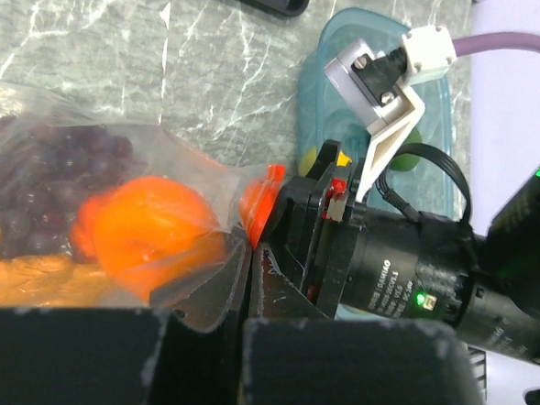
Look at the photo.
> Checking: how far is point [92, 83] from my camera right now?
It's about 0.316m away.
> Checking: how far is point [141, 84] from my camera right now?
It's about 0.340m away.
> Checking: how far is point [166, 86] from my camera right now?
It's about 0.354m away.
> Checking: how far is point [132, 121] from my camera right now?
It's about 0.334m away.
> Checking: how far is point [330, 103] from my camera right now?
It's about 0.480m away.
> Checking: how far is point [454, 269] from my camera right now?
It's about 0.170m away.
